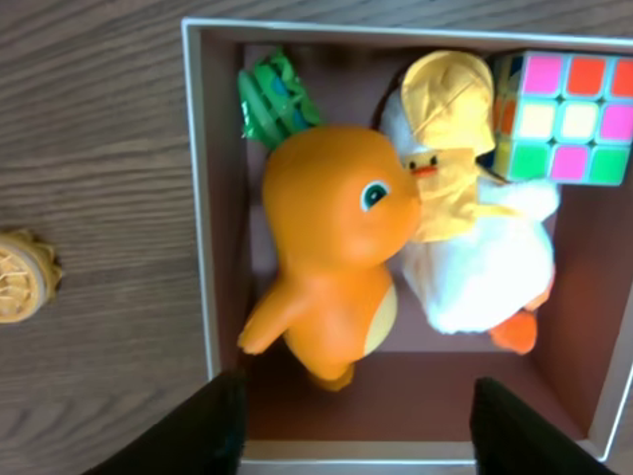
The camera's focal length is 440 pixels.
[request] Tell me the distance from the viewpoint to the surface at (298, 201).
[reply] 0.167 m
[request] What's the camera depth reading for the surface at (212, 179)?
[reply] 0.177 m
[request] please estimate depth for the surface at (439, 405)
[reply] 0.240 m
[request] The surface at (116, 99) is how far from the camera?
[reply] 0.247 m
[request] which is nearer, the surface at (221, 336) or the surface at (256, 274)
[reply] The surface at (221, 336)
